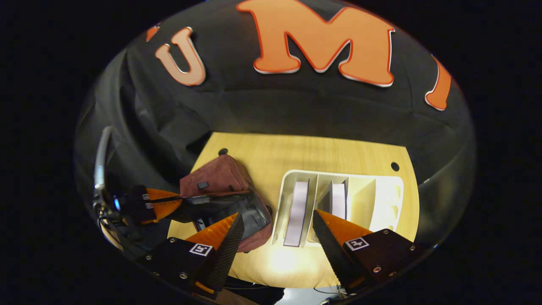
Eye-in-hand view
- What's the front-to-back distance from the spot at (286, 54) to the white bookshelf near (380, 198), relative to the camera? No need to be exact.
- about 0.07 m
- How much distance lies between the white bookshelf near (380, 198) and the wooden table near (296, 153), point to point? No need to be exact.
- about 0.40 m
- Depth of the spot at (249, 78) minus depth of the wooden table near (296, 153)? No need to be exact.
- about -0.23 m
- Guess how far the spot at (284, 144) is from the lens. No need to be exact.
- about 0.62 m
